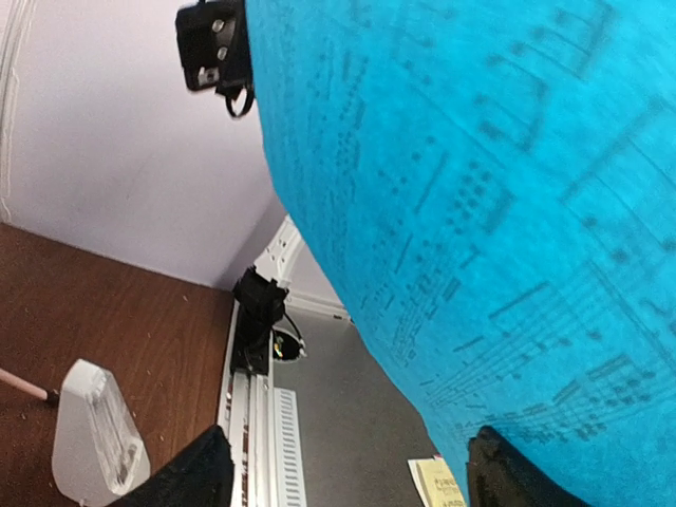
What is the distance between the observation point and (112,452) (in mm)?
264

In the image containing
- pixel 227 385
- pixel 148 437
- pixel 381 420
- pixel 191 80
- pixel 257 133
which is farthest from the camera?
pixel 257 133

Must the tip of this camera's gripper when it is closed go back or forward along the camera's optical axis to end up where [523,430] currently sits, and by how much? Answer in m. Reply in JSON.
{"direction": "back", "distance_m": 0.020}

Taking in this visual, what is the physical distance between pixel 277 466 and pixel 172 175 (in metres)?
0.615

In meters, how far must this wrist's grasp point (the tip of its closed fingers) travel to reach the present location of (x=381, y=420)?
0.572

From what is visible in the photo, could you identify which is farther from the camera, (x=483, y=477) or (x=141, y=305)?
(x=141, y=305)

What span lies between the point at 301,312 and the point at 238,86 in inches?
25.38

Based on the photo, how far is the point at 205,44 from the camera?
0.212 m

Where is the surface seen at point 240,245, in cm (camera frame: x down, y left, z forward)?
(-4.3, 24.9, 80.5)

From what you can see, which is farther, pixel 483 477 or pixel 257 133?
pixel 257 133

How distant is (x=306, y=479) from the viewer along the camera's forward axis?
445 mm

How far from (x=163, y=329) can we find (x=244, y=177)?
0.358 metres

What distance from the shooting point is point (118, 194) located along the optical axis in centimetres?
69.4

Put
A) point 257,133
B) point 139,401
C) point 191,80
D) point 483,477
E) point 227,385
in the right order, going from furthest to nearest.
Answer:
point 257,133, point 227,385, point 139,401, point 191,80, point 483,477

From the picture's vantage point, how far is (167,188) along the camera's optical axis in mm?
712

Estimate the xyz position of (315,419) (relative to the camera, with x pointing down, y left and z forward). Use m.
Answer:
(0.260, 0.053, 0.554)

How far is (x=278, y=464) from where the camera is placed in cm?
45.1

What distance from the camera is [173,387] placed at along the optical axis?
0.492m

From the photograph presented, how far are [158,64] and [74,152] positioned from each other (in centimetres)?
28.6

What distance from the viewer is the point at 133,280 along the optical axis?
0.666m

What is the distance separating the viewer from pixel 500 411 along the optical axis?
0.081m

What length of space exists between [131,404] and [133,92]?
0.610 metres

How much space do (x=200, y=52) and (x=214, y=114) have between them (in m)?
0.502

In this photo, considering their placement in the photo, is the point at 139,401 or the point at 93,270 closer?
the point at 139,401

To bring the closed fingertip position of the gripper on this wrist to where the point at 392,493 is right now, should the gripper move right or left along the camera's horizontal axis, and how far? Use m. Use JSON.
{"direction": "right", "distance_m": 0.068}

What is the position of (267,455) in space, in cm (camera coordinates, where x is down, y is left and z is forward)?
(27.8, 11.5, 45.7)

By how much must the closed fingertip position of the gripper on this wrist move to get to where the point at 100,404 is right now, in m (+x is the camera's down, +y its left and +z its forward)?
(0.068, 0.214, 0.147)
